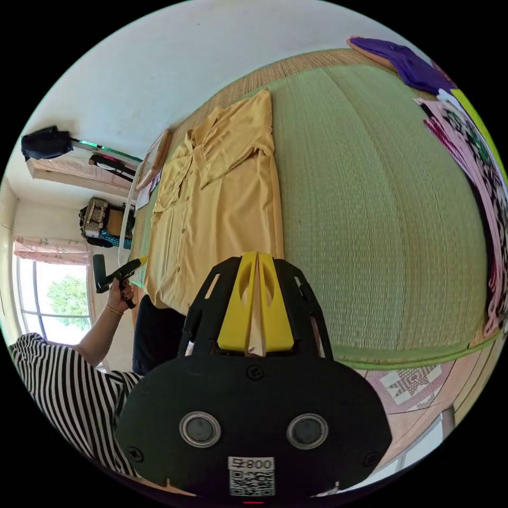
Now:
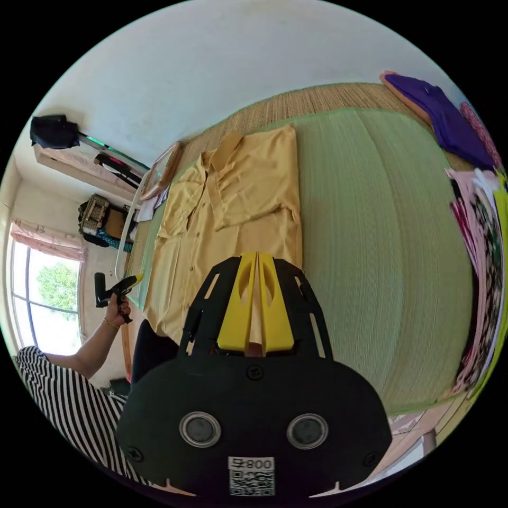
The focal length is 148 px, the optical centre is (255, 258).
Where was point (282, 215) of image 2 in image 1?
[257, 156]
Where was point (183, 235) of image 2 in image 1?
[175, 203]
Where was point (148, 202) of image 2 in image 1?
[144, 189]
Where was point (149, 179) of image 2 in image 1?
[143, 169]
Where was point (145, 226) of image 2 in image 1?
[142, 211]
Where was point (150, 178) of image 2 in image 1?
[143, 168]
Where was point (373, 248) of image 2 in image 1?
[349, 163]
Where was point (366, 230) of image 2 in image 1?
[339, 150]
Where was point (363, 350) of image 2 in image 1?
[362, 271]
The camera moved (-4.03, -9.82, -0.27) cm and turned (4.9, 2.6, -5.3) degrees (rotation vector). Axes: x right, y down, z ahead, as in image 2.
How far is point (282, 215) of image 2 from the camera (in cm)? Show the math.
Match in image 1: (257, 156)
Lens distortion: too large to triangulate
Estimated depth ≈ 28.0 cm
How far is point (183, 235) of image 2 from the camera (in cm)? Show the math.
Match in image 1: (175, 203)
Lens distortion: too large to triangulate
Estimated depth ≈ 45.2 cm
